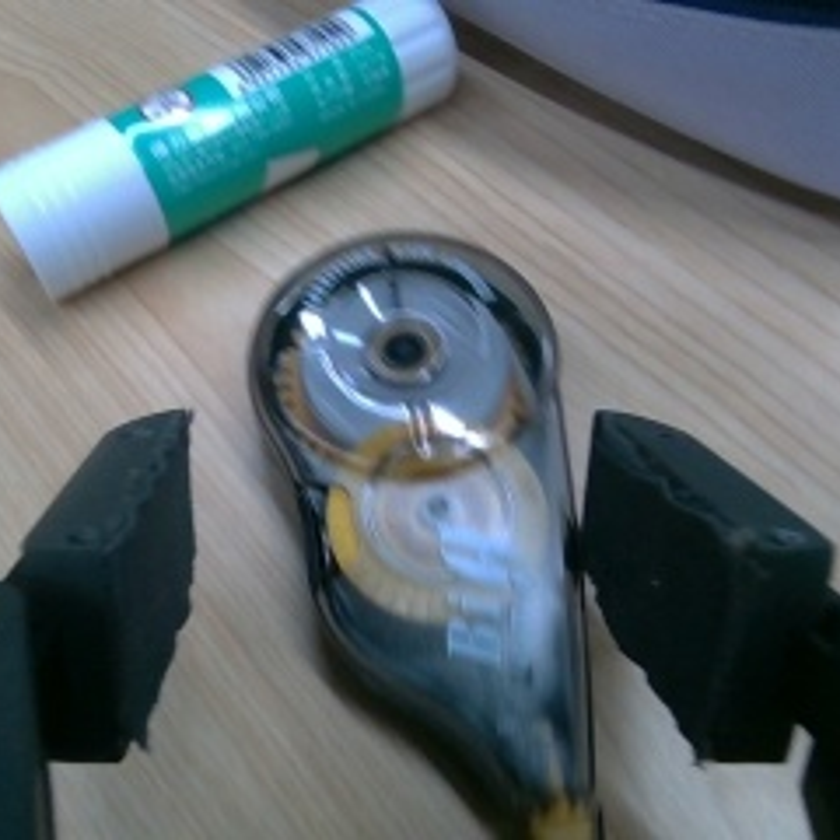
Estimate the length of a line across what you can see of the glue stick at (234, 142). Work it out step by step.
Physical size ~ 2.4 cm
Opposite edges: (201, 76), (261, 195)
Size in pixels = sqrt((261 - 201)**2 + (195 - 76)**2) = 133 px
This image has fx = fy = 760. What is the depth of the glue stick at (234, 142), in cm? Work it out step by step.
Depth = focal length * physical size / size in pixels = 760 * 2.4 / 133 = 13.7 cm
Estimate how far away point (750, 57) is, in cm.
12.5
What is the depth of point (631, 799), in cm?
9.8
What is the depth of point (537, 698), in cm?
8.2
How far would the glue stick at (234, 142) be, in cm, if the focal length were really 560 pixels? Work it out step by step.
Depth = focal length * physical size / size in pixels = 560 * 2.4 / 133 = 10.1 cm
